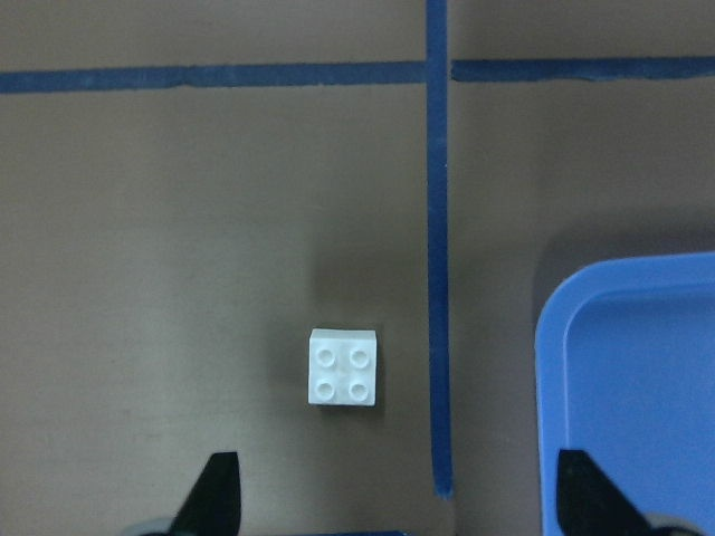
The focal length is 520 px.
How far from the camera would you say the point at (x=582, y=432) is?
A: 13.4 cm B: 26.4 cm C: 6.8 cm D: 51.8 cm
B: 26.4 cm
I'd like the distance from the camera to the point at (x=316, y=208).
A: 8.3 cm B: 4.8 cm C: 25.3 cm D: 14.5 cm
C: 25.3 cm
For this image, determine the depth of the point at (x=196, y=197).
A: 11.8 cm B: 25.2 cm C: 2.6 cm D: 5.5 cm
B: 25.2 cm
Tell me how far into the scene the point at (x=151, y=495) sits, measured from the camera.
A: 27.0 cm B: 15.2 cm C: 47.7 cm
A: 27.0 cm
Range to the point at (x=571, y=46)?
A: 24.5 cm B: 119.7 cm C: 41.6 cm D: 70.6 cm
A: 24.5 cm
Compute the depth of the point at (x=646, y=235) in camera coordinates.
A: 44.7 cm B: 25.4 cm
B: 25.4 cm
